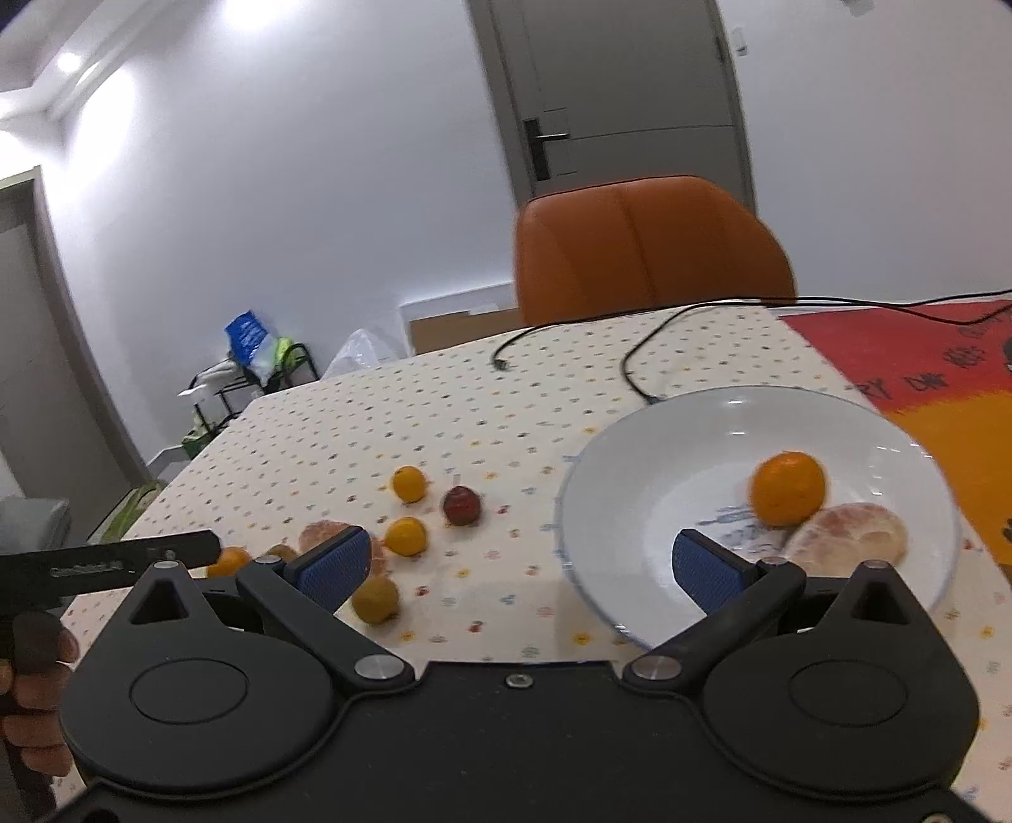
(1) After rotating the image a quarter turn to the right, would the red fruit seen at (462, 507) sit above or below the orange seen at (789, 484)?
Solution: above
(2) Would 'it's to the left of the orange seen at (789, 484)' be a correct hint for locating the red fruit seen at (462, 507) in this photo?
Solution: yes
